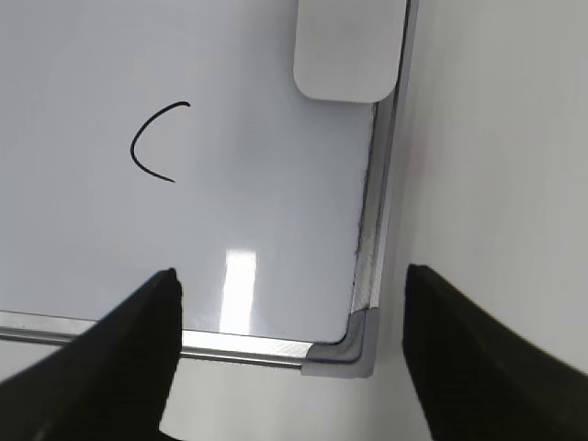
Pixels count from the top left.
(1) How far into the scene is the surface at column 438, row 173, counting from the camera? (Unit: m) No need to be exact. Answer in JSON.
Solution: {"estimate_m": 0.30}
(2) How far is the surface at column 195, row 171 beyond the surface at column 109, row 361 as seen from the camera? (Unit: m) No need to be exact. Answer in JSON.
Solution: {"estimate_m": 0.21}
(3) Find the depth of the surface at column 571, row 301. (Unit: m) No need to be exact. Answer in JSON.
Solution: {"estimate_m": 0.31}
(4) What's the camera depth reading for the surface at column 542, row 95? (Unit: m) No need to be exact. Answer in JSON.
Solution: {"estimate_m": 0.30}
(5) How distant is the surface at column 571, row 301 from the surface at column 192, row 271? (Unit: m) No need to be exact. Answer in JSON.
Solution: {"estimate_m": 0.26}
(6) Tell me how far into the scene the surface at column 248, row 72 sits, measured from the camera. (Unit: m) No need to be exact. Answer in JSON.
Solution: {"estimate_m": 0.29}
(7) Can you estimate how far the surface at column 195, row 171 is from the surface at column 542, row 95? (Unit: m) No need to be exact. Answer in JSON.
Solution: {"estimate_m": 0.23}
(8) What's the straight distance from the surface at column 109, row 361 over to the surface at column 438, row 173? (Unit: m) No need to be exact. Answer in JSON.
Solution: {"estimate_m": 0.26}
